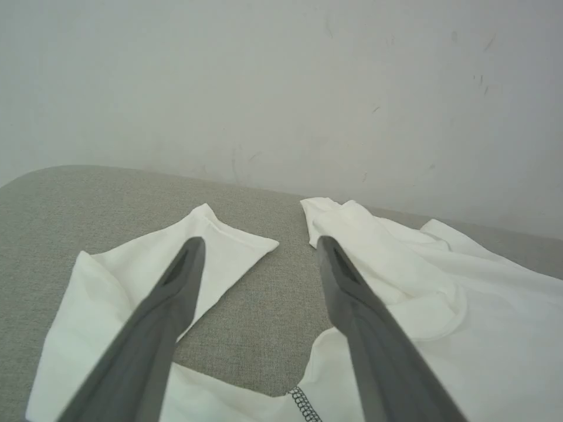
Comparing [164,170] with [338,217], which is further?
[164,170]

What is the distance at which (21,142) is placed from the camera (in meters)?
0.530

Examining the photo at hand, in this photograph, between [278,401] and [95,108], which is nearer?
[278,401]

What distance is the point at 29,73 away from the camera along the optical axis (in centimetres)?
46.3

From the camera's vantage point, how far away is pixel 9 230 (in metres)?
0.266

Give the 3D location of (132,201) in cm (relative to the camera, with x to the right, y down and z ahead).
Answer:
(-17.9, -1.0, 34.0)

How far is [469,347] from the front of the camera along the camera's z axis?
0.242 meters

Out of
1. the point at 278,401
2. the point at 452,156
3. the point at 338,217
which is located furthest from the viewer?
the point at 452,156

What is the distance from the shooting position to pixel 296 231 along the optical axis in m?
0.341

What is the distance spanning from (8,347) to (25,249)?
104 mm

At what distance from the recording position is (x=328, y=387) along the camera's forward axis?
191mm

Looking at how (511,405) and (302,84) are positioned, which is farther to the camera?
(302,84)

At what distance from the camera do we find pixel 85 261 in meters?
0.196

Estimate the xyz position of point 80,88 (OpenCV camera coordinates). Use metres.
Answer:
(-0.354, -0.216, 0.483)

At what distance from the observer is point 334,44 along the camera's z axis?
46.4 cm

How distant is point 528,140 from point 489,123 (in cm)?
10.0

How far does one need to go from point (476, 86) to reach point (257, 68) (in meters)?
0.386

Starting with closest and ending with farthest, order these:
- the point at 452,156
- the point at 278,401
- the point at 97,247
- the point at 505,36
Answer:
the point at 278,401 < the point at 97,247 < the point at 505,36 < the point at 452,156

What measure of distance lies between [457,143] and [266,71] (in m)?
0.394

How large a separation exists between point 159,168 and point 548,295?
2.036 feet

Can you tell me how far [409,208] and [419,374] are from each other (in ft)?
2.116

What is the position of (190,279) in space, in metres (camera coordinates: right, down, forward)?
(-0.027, 0.021, 0.086)

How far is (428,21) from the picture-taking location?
17.69 inches
